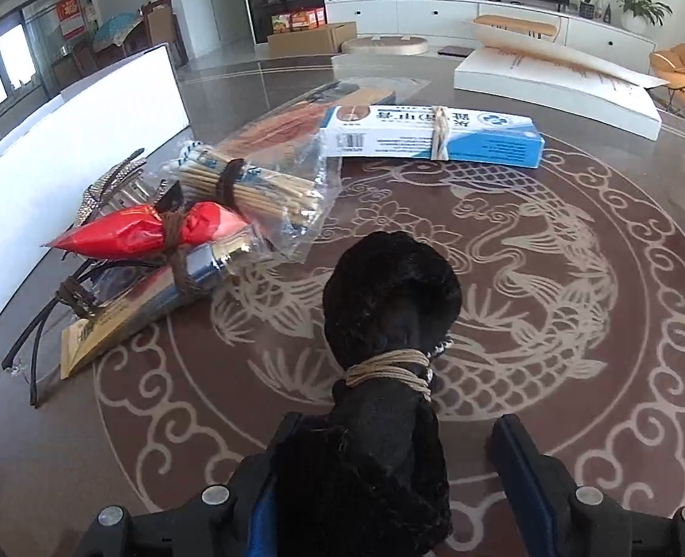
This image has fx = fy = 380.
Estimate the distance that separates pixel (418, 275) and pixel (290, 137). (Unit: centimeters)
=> 18.9 cm
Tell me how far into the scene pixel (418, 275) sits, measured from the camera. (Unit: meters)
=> 0.114 m
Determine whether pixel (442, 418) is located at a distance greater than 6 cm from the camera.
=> yes
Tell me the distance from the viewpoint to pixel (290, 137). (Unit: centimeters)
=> 26.0 cm
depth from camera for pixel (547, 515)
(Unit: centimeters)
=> 5.7 cm
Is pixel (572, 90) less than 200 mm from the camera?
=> no
